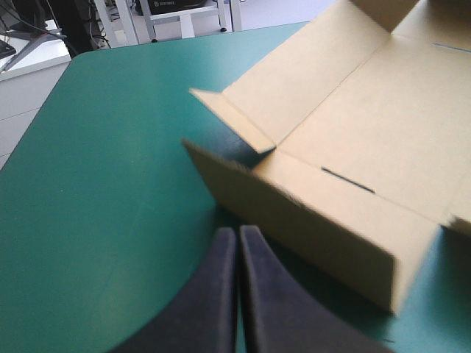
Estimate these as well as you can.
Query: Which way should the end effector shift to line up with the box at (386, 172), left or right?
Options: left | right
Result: right
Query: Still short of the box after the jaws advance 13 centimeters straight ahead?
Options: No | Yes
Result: Yes
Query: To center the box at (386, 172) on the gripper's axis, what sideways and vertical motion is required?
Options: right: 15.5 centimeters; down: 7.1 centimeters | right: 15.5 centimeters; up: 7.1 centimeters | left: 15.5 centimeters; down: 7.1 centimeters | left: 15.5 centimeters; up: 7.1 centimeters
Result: right: 15.5 centimeters; down: 7.1 centimeters
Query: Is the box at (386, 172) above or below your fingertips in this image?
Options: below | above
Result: above
